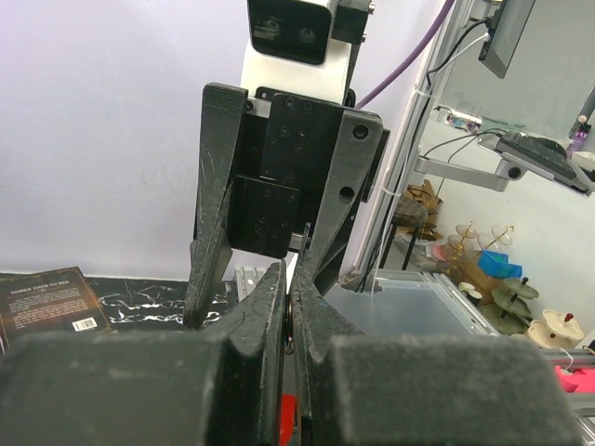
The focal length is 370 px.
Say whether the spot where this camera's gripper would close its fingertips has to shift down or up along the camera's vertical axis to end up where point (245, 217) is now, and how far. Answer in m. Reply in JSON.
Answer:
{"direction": "up", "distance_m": 0.023}

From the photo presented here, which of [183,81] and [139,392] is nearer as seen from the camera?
[139,392]

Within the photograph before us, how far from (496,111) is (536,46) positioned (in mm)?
489

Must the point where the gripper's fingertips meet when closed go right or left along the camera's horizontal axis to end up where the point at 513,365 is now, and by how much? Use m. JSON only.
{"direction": "right", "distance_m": 0.021}

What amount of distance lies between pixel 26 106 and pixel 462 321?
0.956m

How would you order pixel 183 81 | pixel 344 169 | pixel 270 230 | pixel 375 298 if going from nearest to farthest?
pixel 344 169 → pixel 270 230 → pixel 183 81 → pixel 375 298

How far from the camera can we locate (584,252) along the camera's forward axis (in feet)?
6.288

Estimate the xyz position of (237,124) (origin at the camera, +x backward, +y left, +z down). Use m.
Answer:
(-0.187, 0.027, -0.052)

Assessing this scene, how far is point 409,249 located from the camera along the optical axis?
217.1 centimetres

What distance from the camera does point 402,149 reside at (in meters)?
0.725

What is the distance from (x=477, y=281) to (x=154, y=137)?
7.490 feet

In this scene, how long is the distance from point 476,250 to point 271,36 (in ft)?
8.759

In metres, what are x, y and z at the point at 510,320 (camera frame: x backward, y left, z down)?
(-2.143, -1.307, 0.562)

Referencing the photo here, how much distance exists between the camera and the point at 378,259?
0.852m

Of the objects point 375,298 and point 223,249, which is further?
point 375,298

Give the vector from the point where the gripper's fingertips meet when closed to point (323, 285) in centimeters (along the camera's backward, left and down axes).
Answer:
(-5.8, -2.1, 1.5)

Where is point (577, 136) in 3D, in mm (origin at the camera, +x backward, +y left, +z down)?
(-2277, -1816, -566)

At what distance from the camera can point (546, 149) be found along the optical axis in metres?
0.632

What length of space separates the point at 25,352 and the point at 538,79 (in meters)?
3.177

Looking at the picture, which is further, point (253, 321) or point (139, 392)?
point (253, 321)

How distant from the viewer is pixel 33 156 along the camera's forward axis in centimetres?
63.0

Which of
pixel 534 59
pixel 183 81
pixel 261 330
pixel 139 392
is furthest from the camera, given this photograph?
pixel 534 59

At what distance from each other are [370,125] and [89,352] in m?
0.173

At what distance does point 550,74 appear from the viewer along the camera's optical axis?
240.6 centimetres

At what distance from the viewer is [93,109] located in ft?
2.010

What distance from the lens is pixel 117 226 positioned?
713mm

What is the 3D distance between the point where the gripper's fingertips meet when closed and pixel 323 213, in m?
0.045
